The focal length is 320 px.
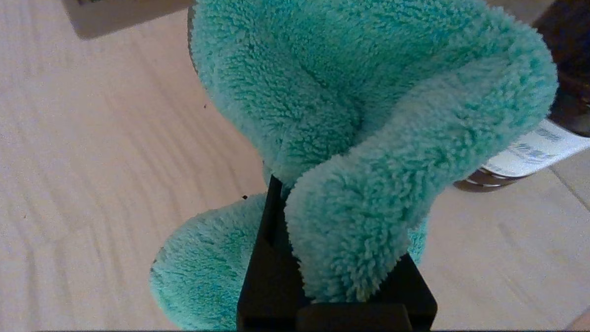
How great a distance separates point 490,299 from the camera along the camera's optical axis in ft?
0.69

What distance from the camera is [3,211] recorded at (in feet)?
0.68

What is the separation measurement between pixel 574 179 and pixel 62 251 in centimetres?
37.0

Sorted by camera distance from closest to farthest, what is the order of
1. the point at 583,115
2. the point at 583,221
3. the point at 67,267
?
the point at 583,115
the point at 67,267
the point at 583,221

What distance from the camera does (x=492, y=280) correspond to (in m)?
0.21

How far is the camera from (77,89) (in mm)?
250

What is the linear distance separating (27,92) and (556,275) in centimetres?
41.5

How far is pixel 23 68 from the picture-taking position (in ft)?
0.83

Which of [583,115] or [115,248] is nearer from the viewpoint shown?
[583,115]

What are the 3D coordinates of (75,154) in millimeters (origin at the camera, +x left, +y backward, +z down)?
(160, -228, -8)

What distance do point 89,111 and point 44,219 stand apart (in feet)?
0.28

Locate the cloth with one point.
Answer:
(360, 100)

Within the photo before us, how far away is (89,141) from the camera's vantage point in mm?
233

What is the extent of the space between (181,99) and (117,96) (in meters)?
0.05

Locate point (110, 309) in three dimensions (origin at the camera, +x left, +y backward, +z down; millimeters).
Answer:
(112, -190, 87)

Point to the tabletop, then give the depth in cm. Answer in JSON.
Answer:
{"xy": [75, 135], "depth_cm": 23.4}

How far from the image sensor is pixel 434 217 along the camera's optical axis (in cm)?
22.7

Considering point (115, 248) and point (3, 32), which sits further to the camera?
point (3, 32)

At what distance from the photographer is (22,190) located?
0.21 m
